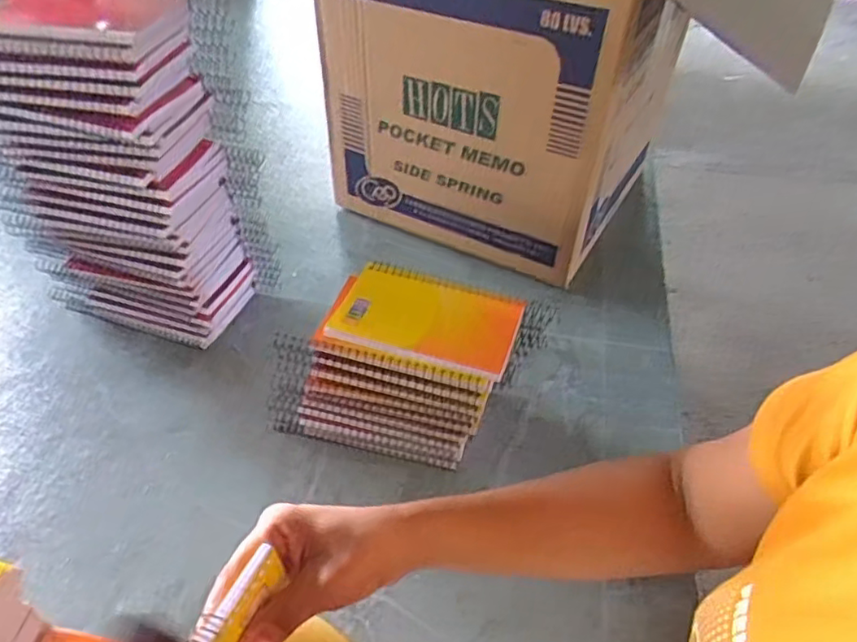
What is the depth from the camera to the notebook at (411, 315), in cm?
44.4
